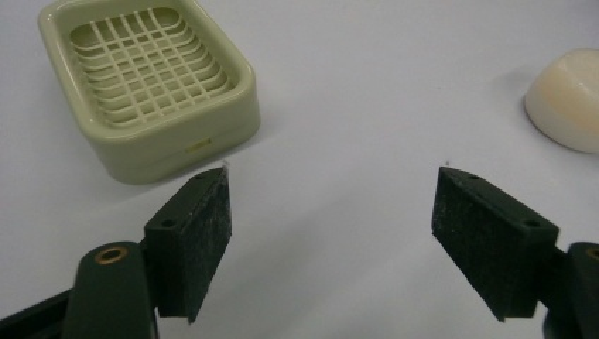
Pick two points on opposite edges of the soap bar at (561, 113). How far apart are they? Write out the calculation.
True size ≈ 5.5 cm
Edges: (561, 57), (561, 144)
Size in pixels = 144 - 57 = 87 px
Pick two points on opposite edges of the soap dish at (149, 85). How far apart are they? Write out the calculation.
True size ≈ 8.5 cm
Edges: (72, 107), (228, 36)
Size in pixels = √((228 - 72)² + (107 - 36)²) = 171 px
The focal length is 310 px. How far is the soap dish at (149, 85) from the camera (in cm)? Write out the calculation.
Depth = focal length × true size / size in pixels = 310 × 8.5 / 171 = 15.4 cm
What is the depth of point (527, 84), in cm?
22.6
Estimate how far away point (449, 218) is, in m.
0.091
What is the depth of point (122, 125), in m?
0.150
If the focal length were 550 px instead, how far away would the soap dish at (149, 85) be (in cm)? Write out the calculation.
Depth = focal length × true size / size in pixels = 550 × 8.5 / 171 = 27.3 cm
